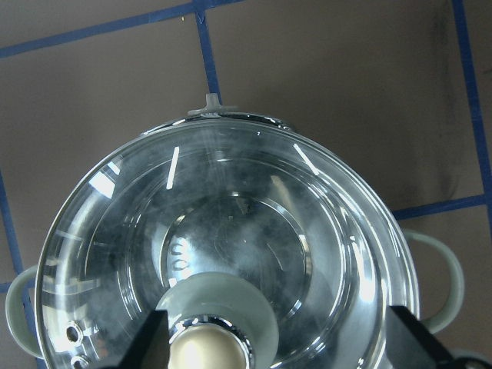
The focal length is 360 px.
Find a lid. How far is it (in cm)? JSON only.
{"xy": [223, 192], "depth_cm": 30.3}
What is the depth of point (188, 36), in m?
0.35
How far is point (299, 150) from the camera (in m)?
0.22
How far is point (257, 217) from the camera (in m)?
0.31
